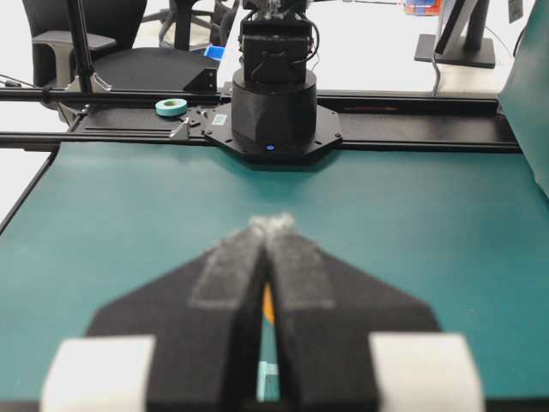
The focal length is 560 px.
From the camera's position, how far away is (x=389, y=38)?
1306mm

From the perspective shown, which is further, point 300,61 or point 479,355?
point 300,61

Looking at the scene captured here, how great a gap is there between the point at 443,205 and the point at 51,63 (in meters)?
1.306

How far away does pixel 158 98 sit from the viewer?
940mm

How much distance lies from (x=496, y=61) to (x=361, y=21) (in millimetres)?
398

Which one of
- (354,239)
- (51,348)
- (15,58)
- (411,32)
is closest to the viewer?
(51,348)

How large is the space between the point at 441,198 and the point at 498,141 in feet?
0.662

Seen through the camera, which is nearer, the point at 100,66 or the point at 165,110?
the point at 165,110

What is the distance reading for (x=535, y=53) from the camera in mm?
778

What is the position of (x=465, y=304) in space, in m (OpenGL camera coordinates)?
(0.195, -0.091, -0.561)

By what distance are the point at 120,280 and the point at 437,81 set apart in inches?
28.44

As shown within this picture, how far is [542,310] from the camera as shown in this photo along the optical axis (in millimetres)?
557

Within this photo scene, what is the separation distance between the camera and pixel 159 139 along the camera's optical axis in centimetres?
84.1

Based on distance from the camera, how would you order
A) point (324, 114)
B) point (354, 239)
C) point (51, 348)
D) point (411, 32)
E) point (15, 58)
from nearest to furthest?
point (51, 348)
point (354, 239)
point (324, 114)
point (411, 32)
point (15, 58)

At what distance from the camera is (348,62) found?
1.142 metres

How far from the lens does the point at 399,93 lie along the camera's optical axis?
97.1 cm

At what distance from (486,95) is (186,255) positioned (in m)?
0.649

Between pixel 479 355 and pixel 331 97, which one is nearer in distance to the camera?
pixel 479 355

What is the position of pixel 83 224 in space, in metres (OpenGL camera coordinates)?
(-0.222, -0.012, -0.661)

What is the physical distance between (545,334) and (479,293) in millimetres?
74

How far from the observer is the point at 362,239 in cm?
65.0

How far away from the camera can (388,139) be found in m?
0.857

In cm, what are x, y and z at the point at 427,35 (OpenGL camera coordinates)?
(36.3, 41.4, -129.3)
